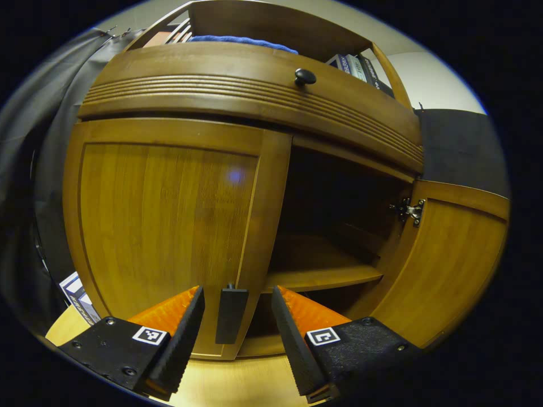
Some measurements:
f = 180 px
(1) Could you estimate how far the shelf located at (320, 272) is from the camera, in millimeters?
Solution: around 293 millimeters
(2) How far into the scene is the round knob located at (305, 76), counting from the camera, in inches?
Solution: around 5.6 inches
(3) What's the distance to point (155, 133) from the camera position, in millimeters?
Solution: around 133 millimeters
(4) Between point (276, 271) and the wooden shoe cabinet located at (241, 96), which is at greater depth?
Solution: point (276, 271)
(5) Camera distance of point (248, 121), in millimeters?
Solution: around 160 millimeters
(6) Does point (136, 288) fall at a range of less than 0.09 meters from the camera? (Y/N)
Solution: N
